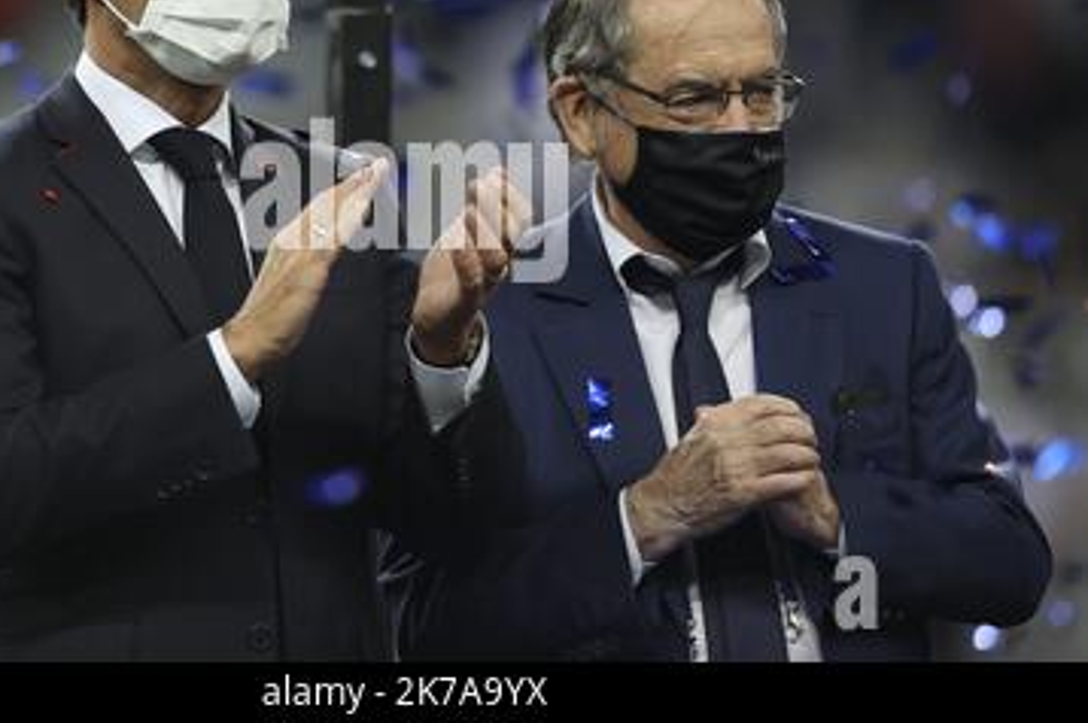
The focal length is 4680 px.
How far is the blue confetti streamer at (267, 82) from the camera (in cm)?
521.9
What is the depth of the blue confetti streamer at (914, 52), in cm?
663.3
